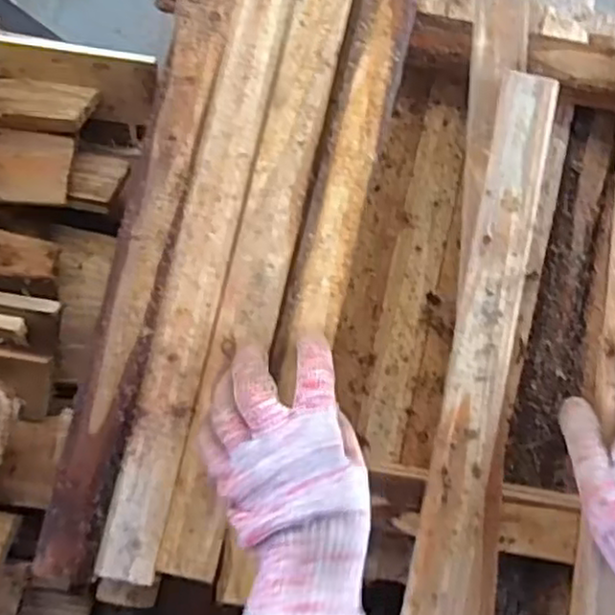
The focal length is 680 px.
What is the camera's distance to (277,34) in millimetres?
493

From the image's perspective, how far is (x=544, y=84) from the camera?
48.0 cm

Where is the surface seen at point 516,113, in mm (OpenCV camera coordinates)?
(159, -147, 485)

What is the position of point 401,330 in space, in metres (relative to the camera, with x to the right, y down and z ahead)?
(0.080, 0.016, 0.567)

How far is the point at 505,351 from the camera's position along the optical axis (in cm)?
50.2

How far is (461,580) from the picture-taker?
520 mm

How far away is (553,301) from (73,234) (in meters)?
0.45

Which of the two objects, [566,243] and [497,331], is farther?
[566,243]

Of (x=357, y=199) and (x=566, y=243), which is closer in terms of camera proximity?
(x=357, y=199)

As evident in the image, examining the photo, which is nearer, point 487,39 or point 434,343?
point 487,39

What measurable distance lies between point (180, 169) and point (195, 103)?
50 mm

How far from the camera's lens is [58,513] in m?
0.53

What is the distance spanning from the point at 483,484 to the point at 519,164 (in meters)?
0.24

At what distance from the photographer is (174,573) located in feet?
1.74

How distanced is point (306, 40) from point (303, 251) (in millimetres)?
158

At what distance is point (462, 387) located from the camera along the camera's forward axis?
50.8 centimetres

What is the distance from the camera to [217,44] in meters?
0.49

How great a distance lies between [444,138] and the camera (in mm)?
551

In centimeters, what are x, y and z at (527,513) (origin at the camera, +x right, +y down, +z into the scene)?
(17.2, 15.6, 54.4)

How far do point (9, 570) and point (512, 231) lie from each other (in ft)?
1.65

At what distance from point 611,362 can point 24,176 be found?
0.52 metres
